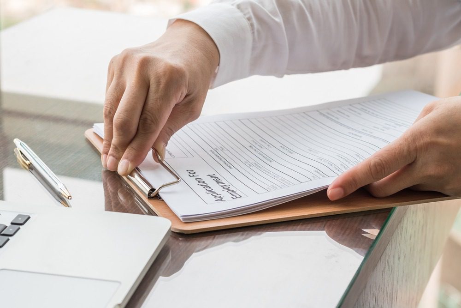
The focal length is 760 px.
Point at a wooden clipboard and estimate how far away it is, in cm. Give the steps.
Position in the image: (286, 208)
Opposite edges: (140, 197), (455, 197)
Apparent span = 455 - 140 = 315 px
Actual span ≈ 28.0 cm
Depth = focal length × actual span / apparent span = 760 × 28.0 / 315 = 67.6 cm
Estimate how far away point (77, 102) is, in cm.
92.3
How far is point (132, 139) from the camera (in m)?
0.731
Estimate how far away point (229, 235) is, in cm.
64.4
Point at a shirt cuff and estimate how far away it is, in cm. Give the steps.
Position in the image: (225, 39)
Opposite edges: (209, 5), (243, 77)
Apparent span = √((243 - 209)² + (77 - 5)²) = 80 px
Actual span ≈ 8.9 cm
Depth = focal length × actual span / apparent span = 760 × 8.9 / 80 = 84.5 cm
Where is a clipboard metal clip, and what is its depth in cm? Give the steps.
Position in the image: (146, 184)
Opposite edges: (134, 184), (177, 174)
Apparent span = √((177 - 134)² + (184 - 174)²) = 44 px
Actual span ≈ 4.0 cm
Depth = focal length × actual span / apparent span = 760 × 4.0 / 44 = 69.1 cm
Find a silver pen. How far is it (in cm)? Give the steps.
Position in the image: (41, 172)
Opposite edges: (14, 140), (70, 206)
Apparent span = √((70 - 14)² + (206 - 140)²) = 87 px
Actual span ≈ 8.4 cm
Depth = focal length × actual span / apparent span = 760 × 8.4 / 87 = 73.4 cm
